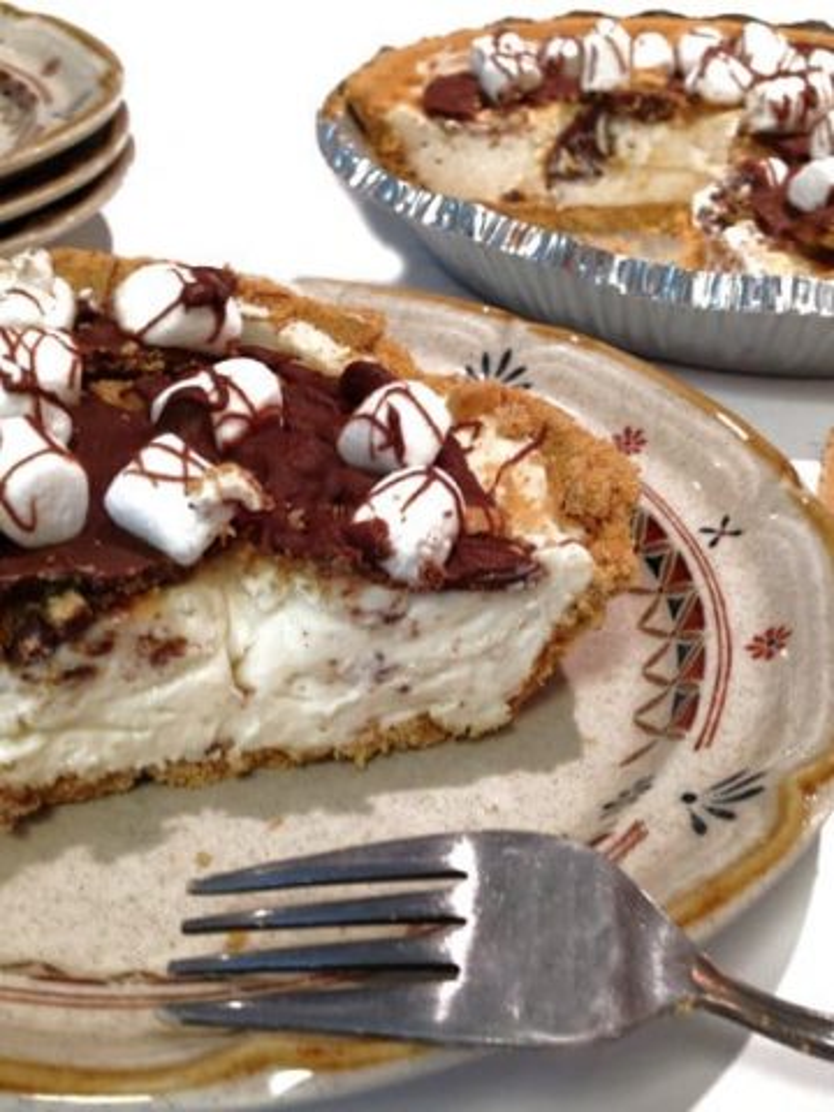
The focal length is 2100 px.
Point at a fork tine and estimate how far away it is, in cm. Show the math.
Pixel: (323, 957)
Opposite edges: (170, 967), (445, 953)
Span in the image = sqrt((445 - 170)^2 + (967 - 953)^2) = 275 px
True span: about 4.2 cm
Distance = focal length * true span / span in the image = 2100 * 4.2 / 275 = 32.1 cm
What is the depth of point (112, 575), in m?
0.350
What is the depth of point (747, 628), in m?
0.382
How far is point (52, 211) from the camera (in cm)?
45.7
